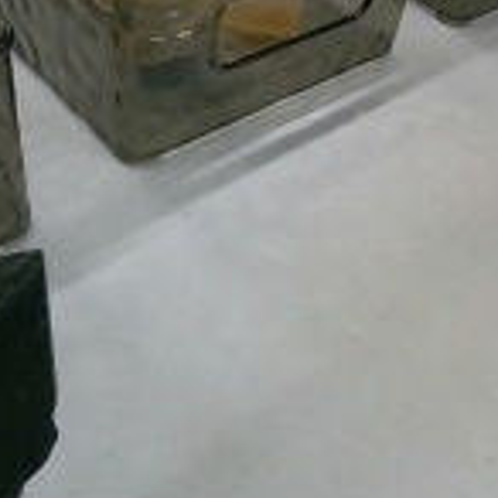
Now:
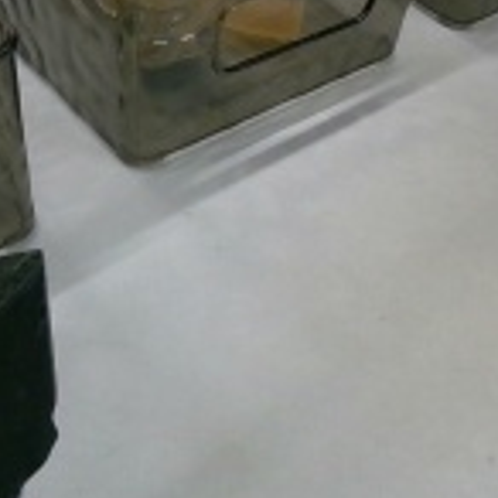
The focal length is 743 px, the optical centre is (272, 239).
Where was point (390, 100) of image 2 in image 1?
[388, 97]
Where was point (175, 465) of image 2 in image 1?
[173, 467]
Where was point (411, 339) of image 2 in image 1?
[409, 338]
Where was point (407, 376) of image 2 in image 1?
[406, 376]
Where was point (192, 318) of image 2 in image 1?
[190, 318]
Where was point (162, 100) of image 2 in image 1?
[158, 98]
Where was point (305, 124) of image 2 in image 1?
[302, 121]
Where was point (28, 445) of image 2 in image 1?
on the gripper
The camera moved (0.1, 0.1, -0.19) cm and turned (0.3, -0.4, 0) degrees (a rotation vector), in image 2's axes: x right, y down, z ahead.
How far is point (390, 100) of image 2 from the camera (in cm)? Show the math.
Same point in image 1: (388, 97)
Lens distortion: small
Corrected for the turn = (388, 97) rotated by (-0.3, 0.4, 0) degrees = (393, 101)
Shift in x = 393 − 390 = 3 px, too small to triangulate
Estimated depth ≈ 32.9 cm
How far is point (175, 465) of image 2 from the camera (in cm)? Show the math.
Same point in image 1: (173, 467)
Lens distortion: small
Corrected for the turn = (173, 467) rotated by (-0.3, 0.4, 0) degrees = (178, 471)
Shift in y = 471 − 465 = 6 px, too small to triangulate
Estimated depth ≈ 20.4 cm
